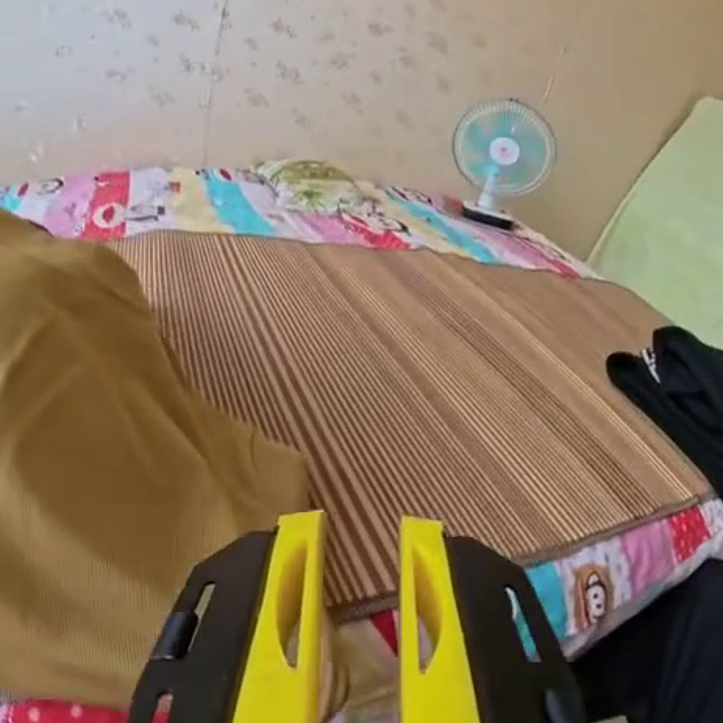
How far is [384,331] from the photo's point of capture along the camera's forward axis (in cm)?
69.2

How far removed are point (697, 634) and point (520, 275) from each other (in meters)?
0.985

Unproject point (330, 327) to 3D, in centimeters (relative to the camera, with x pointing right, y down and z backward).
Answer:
(-4.5, -5.2, -66.7)

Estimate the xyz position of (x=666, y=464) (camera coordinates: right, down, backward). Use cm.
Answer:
(47.2, 12.3, -58.2)

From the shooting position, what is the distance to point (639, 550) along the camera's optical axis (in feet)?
1.415

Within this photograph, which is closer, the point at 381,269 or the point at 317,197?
the point at 381,269

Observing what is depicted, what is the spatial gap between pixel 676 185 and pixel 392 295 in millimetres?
2176

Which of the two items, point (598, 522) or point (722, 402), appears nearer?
point (598, 522)

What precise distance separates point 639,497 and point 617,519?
0.077 m

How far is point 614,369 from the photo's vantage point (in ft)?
2.570

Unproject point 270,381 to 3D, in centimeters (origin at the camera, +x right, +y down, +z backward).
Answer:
(-10.4, 2.1, -51.4)

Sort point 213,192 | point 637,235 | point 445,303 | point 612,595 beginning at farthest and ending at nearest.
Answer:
point 637,235 > point 213,192 > point 445,303 > point 612,595

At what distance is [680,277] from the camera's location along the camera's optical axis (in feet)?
6.492

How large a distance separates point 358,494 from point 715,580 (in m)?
0.506

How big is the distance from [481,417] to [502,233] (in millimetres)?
1272

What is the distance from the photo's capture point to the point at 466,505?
0.405m

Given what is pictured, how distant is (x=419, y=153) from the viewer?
5.951 feet

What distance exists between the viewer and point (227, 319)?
0.630 metres

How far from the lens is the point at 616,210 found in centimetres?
231.5

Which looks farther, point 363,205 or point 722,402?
point 363,205

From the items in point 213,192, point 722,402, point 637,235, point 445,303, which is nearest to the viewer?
point 722,402

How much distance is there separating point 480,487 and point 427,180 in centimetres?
173.1

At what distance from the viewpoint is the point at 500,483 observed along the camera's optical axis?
0.446 m
